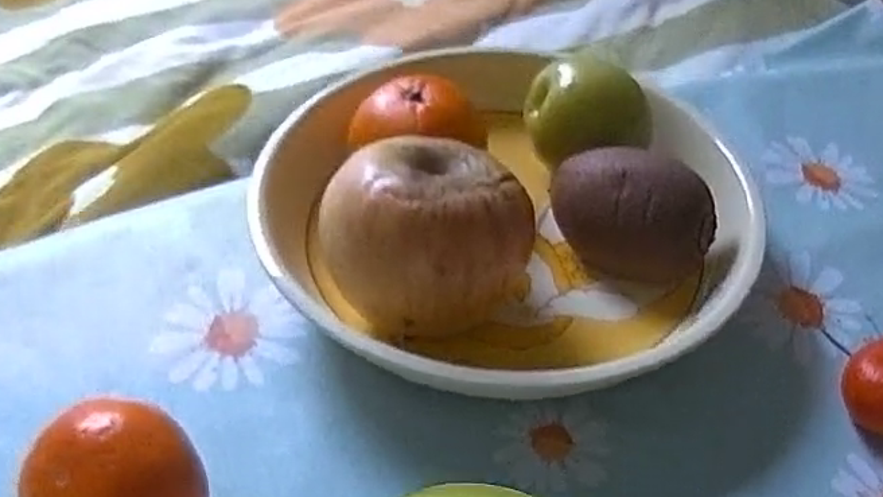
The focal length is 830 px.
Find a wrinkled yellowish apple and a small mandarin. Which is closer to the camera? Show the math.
Wrinkled yellowish apple: at (426, 235), depth ≈ 25.2 cm
Small mandarin: at (416, 111), depth ≈ 31.7 cm
Depths: 25.2 < 31.7
Closer: wrinkled yellowish apple
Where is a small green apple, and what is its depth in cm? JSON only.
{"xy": [587, 107], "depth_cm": 32.6}
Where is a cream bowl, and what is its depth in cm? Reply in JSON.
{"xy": [739, 279], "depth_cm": 28.7}
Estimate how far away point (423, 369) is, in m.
0.256
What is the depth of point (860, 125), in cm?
41.9
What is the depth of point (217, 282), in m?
0.324
